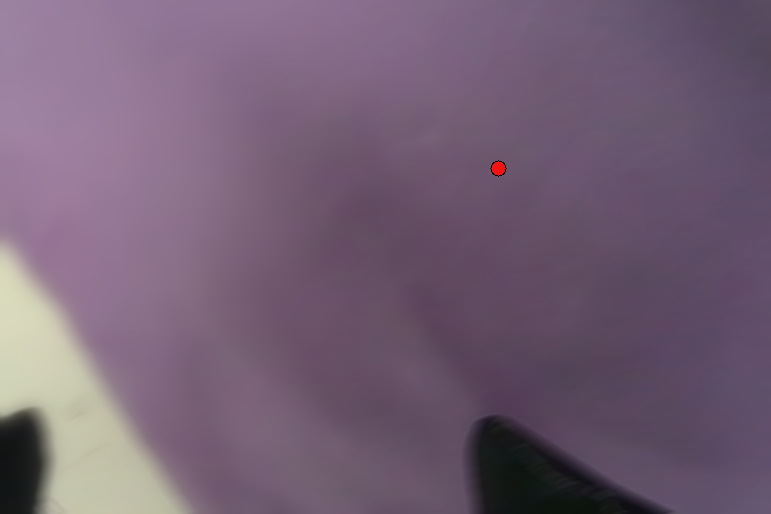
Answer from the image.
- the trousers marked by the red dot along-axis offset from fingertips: 0.036 m.
